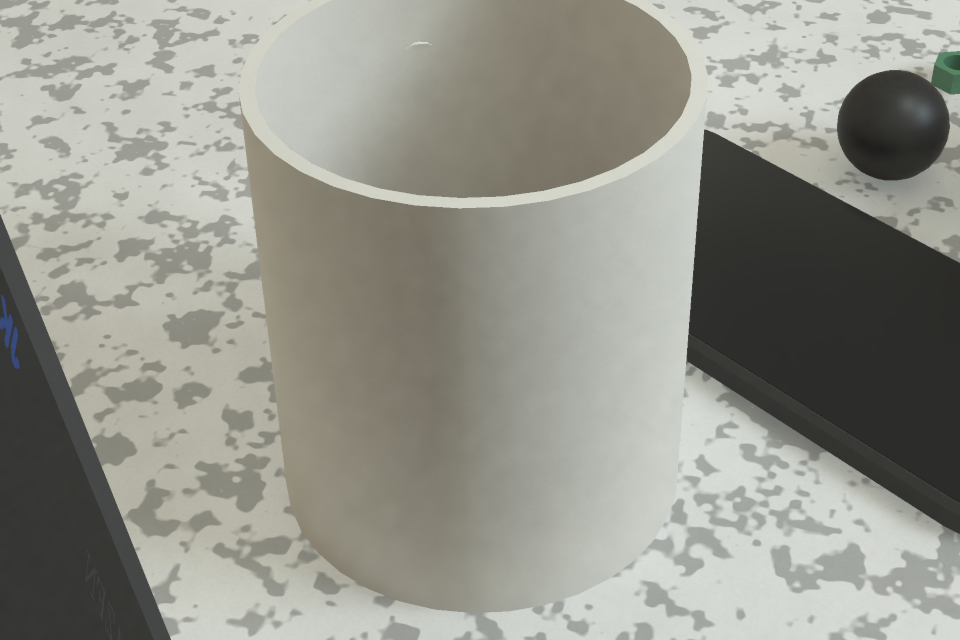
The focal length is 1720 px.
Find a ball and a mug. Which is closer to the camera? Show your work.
Ball: pixel (893, 125), depth ≈ 44.6 cm
Mug: pixel (477, 319), depth ≈ 30.1 cm
Compare the depths: 30.1 < 44.6
Closer to the camera: mug
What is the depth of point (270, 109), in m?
0.33
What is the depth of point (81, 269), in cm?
44.1
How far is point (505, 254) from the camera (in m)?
0.29
